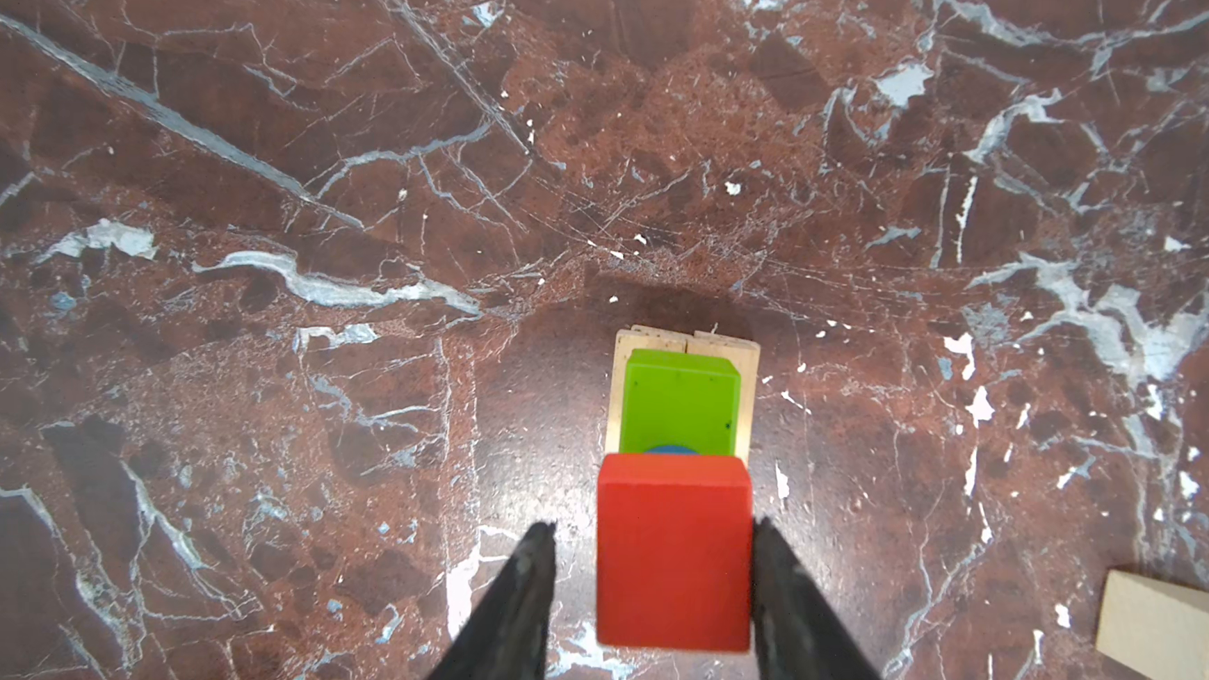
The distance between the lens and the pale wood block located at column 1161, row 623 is 17.2 centimeters.
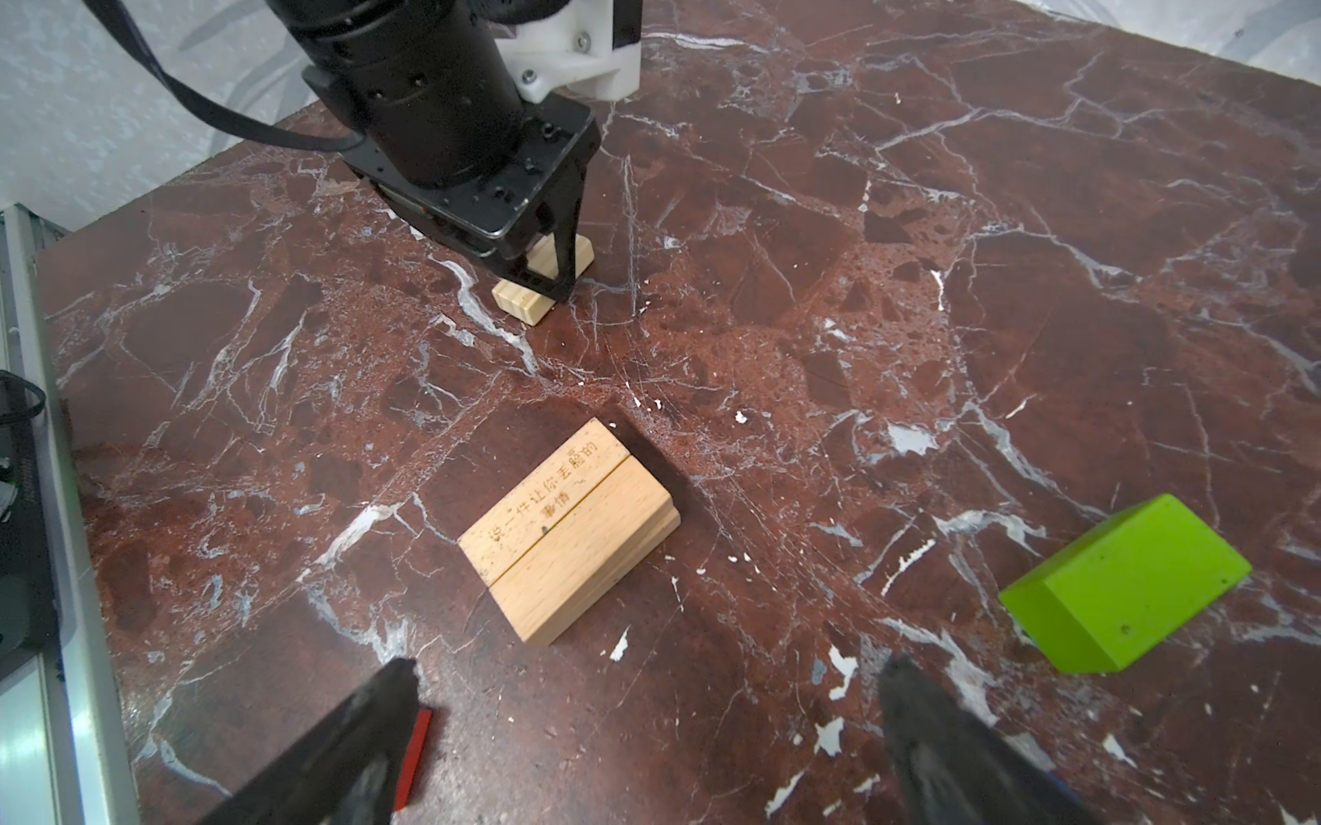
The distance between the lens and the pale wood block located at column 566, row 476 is 19.8 centimeters.
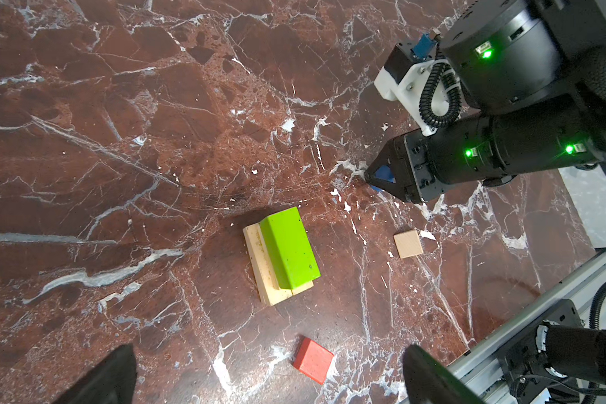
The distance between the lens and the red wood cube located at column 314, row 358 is 26.9 centimeters.
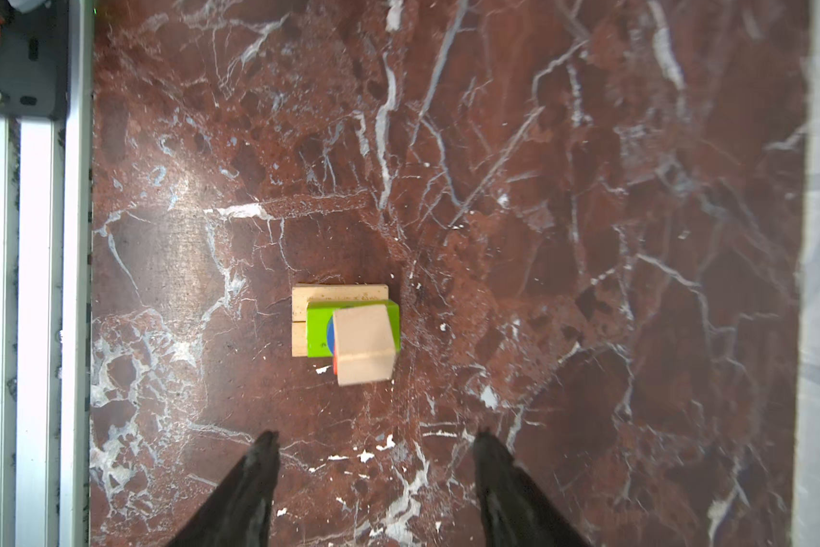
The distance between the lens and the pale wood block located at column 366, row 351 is 16.2 centimeters.
